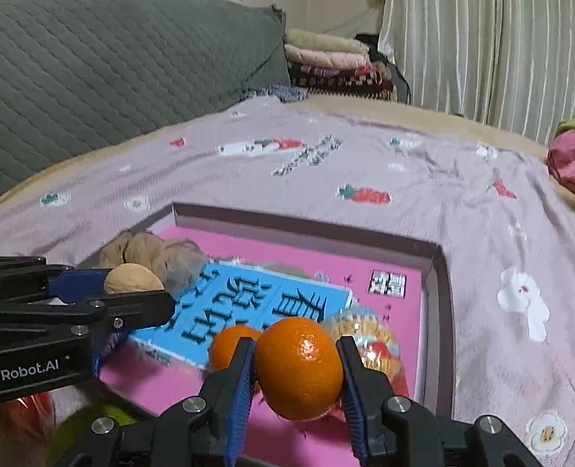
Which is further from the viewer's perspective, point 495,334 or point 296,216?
point 296,216

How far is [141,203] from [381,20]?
2679 millimetres

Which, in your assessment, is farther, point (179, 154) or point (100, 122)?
point (100, 122)

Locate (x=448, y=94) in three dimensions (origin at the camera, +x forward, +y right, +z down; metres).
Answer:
(2.198, 1.349, -1.234)

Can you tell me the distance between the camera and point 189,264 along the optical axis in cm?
24.9

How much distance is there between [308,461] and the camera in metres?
0.12

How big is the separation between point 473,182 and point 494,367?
0.42m

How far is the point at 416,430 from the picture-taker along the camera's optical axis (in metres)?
0.06

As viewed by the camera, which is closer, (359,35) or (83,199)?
(83,199)

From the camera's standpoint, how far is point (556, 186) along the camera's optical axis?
1.743 feet

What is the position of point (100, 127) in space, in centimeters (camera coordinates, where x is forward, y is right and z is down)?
(74.2, -54.1, -32.0)

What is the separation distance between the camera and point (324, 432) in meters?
0.14

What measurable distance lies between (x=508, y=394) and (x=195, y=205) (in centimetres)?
35.4

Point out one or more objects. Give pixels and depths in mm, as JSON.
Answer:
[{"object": "orange tangerine", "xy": [299, 368], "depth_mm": 87}, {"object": "grey headboard", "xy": [74, 81], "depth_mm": 627}]

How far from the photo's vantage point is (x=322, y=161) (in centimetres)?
54.3

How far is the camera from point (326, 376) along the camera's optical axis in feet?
0.29

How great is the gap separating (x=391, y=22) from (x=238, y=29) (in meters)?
1.55

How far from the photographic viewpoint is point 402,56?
2136mm
